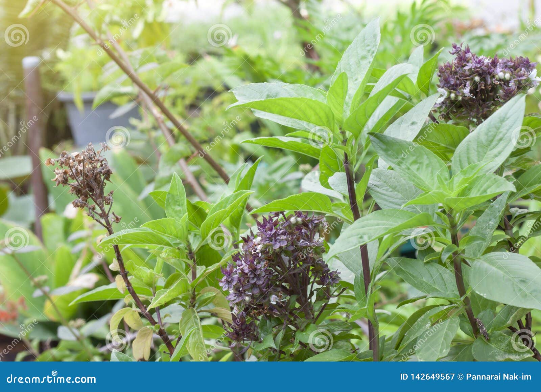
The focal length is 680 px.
the purple flower cluster @ (276, 271) range from camera (cm)	49
the dried brown flower head @ (87, 181) depth (from camera) (cm)	51
depth of the pointed green leaf @ (377, 227) (cm)	43
the dried brown flower head @ (87, 181) distance from the pointed green leaf @ (377, 227) (cm)	23
closest to lens, the green stem @ (363, 256) or the gray plant pot	green stem
point (381, 180) z-depth (cm)	50
distance from the gray plant pot @ (93, 119) to the green stem @ (363, 256) (cm)	165
point (381, 180) to the purple flower cluster @ (276, 271) dist (cm)	10
